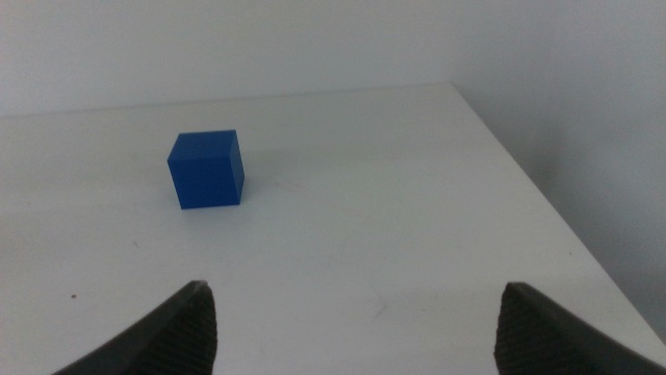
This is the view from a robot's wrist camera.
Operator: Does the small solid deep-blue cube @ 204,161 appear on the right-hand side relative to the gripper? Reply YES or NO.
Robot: NO
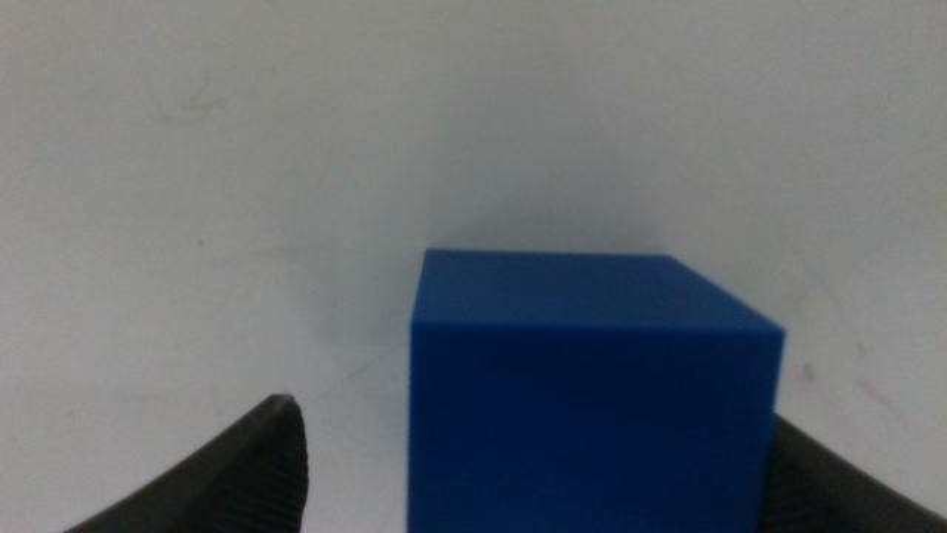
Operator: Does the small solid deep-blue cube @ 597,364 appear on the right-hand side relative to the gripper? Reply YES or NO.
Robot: YES
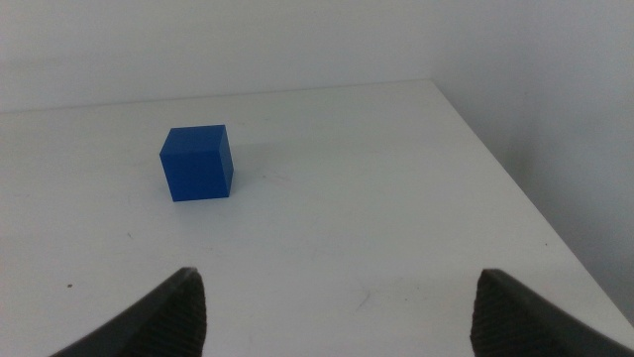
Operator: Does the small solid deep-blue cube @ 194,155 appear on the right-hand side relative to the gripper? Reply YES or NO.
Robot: NO
